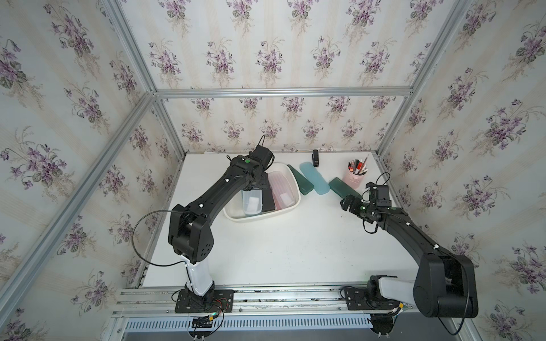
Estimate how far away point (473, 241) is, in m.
0.71
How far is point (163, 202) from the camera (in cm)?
106.1
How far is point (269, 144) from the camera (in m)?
1.22
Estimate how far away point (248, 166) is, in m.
0.60
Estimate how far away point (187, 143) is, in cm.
121.5
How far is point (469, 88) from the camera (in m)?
0.73
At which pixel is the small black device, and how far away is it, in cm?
(315, 157), 117.0 cm
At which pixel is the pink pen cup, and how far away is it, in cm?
(357, 169), 101.5 cm
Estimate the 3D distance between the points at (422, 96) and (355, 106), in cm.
28.4
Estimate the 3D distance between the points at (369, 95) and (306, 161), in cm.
45.6
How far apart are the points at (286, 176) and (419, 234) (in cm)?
65.5
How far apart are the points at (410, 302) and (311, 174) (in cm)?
70.5
